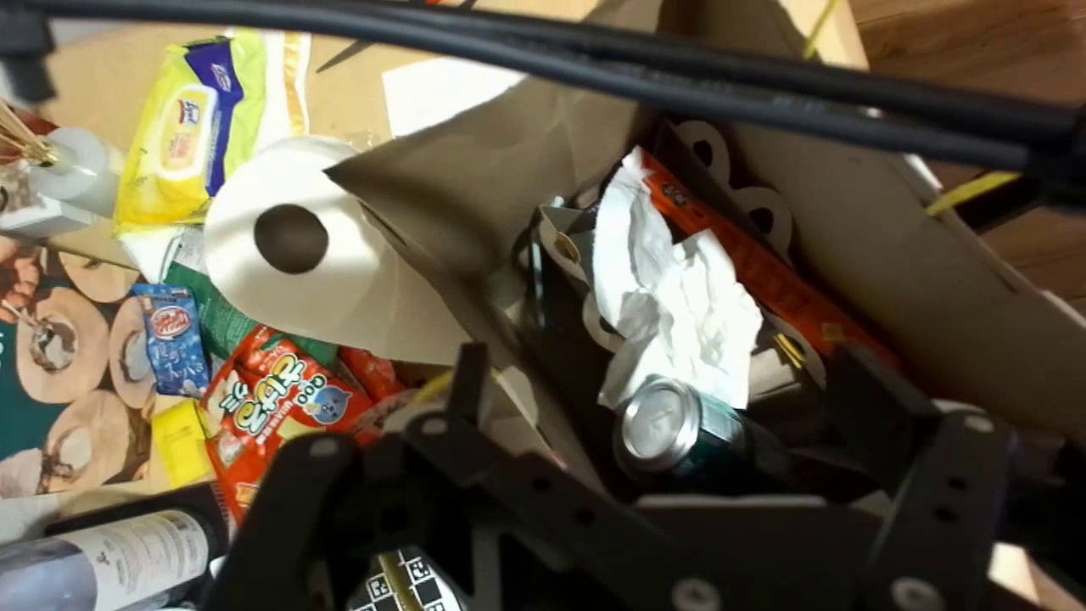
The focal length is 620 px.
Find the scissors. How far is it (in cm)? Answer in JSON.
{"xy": [344, 56], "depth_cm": 68.0}
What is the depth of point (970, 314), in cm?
25.8
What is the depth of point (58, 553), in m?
0.453
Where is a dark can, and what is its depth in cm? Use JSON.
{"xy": [688, 442], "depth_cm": 33.4}
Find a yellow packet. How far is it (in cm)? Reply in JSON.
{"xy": [201, 115], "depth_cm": 64.4}
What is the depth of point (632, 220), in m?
0.393
